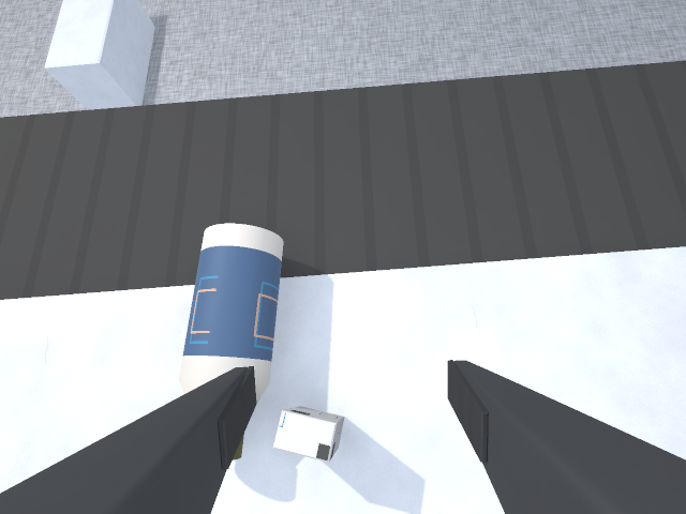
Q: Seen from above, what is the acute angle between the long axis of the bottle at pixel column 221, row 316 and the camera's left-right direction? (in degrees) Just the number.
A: 87
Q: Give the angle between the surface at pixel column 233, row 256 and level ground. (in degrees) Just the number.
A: 9
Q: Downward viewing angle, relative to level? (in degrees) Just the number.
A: 71
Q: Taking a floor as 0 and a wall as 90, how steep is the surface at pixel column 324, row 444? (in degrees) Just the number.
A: 1
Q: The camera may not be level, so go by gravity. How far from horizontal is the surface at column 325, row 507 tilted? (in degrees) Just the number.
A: 0
